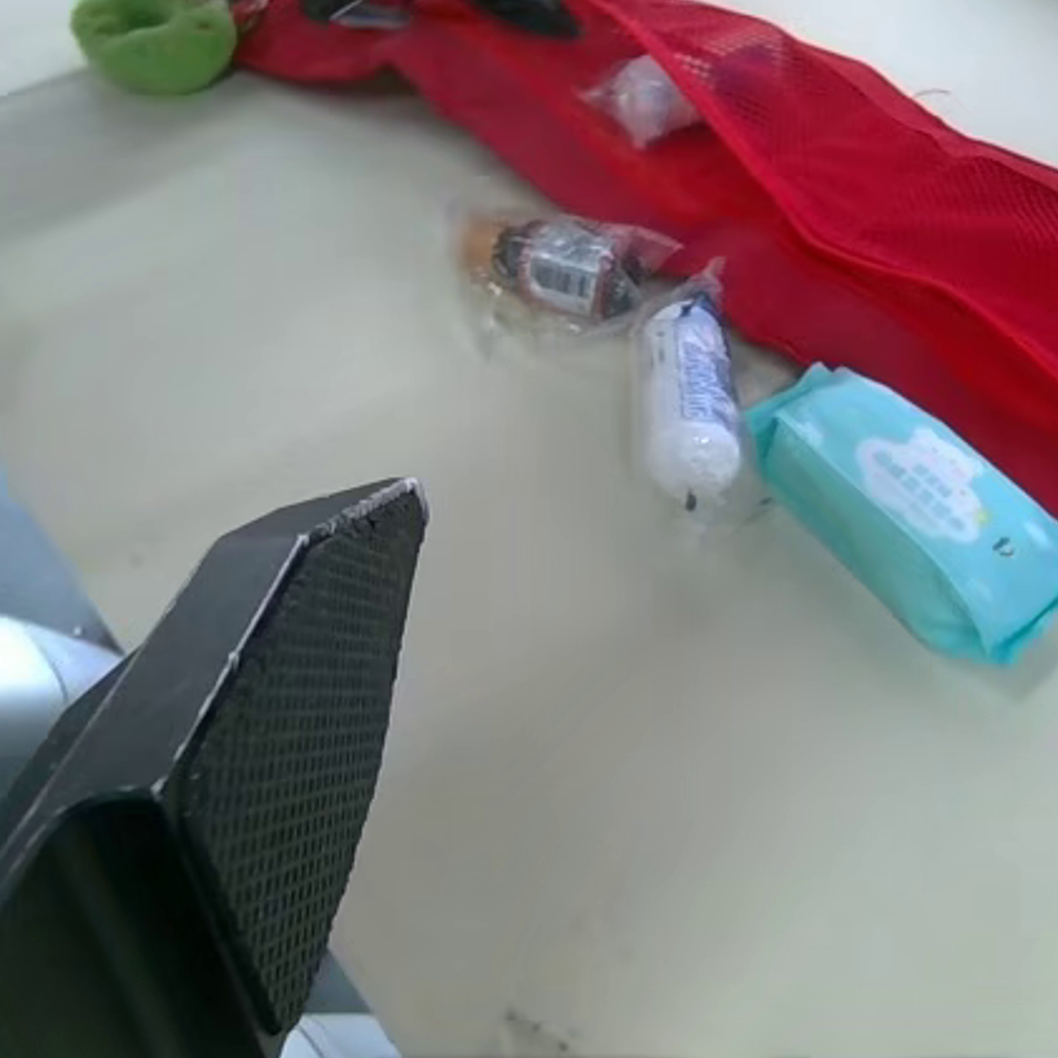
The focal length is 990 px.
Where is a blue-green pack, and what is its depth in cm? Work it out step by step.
Location: (916, 513)
Endpoints: (790, 390), (1040, 630)
Apparent span = √((1040 − 790)² + (630 − 390)²) = 347 px
Real span ≈ 9.7 cm
Depth = focal length × real span ÷ apparent span = 990 × 9.7 ÷ 347 = 27.7 cm
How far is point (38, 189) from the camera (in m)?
0.364
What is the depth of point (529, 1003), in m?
0.199
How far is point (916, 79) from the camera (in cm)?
44.7
